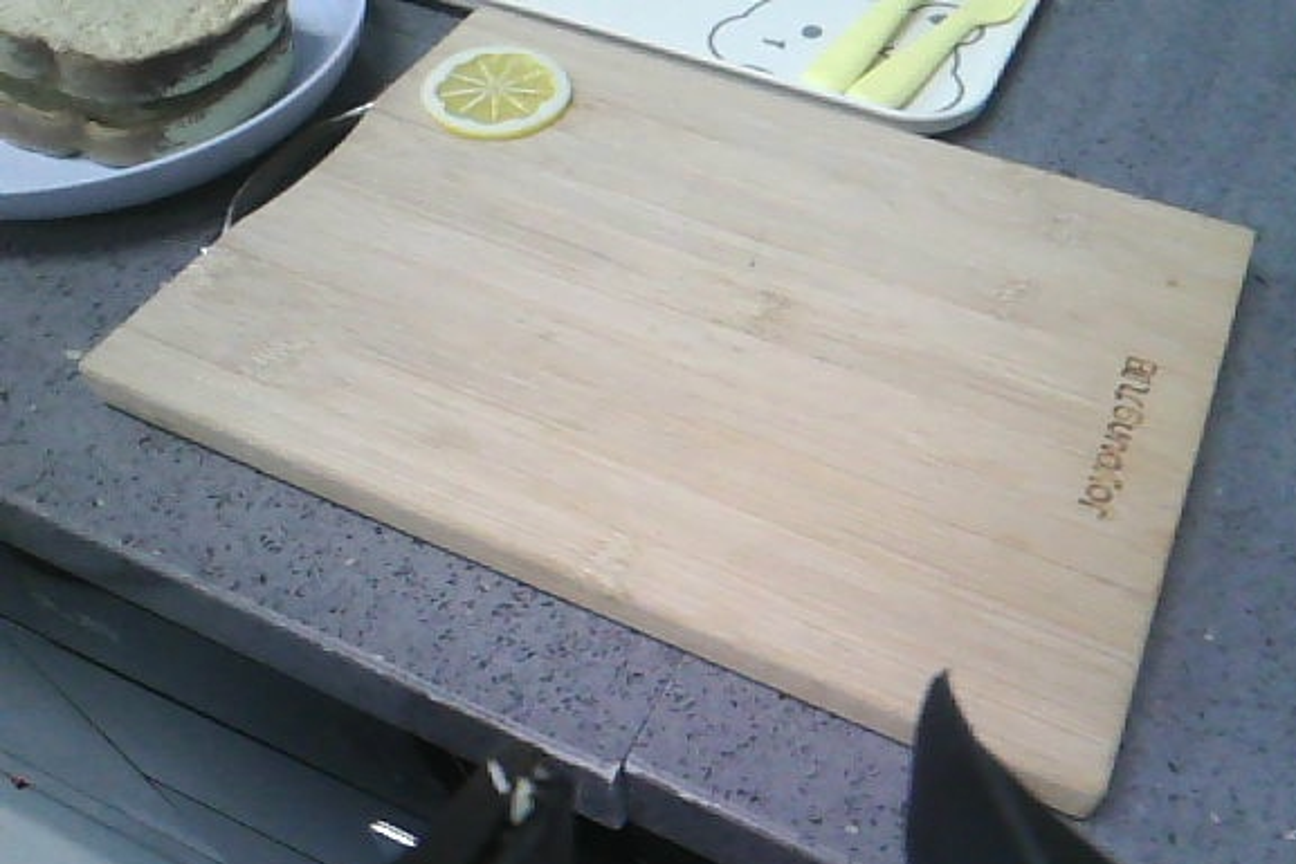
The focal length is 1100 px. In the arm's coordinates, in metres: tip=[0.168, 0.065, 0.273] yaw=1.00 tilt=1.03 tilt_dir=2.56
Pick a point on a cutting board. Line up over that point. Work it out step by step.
Cutting board: at (825, 393)
Where the gripper would land: below the image
Offset right in the image ≈ 0.033 m
Offset up in the image ≈ 0.198 m
Image right, in the arm's axes = (cos(yaw), sin(yaw)) = (cos(1.00), sin(1.00)) = (0.540, 0.841)
Image up, in the arm's axes = (-sin(yaw), cos(yaw)) = (-0.841, 0.540)
Move = offset right × image right + offset up × image up = 0.033 × (0.540, 0.841) + 0.198 × (-0.841, 0.540) = (-0.149, 0.135) m
Goal = tip + move = (0.168, 0.065) + (-0.149, 0.135) = (0.019, 0.200) m
Length of the move = √((-0.149)² + 0.135²) = 0.201 m
Lined up before moving (within 0.02 m)? 0.201 ≥ 0.02, so no
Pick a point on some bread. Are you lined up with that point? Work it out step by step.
Bread: at (106, 79)
Where the gripper would land: below the image
Offset right in the image ≈ -0.216 m
Offset up in the image ≈ 0.319 m
Image right, in the arm's axes = (cos(yaw), sin(yaw)) = (cos(1.00), sin(1.00)) = (0.540, 0.841)
Image up, in the arm's axes = (-sin(yaw), cos(yaw)) = (-0.841, 0.540)
Move = offset right × image right + offset up × image up = -0.216 × (0.540, 0.841) + 0.319 × (-0.841, 0.540) = (-0.385, -0.009) m
Goal = tip + move = (0.168, 0.065) + (-0.385, -0.009) = (-0.217, 0.056) m
Length of the move = √((-0.385)² + (-0.009)²) = 0.385 m
Lined up (within 0.02 m)? 0.385 ≥ 0.02, so no
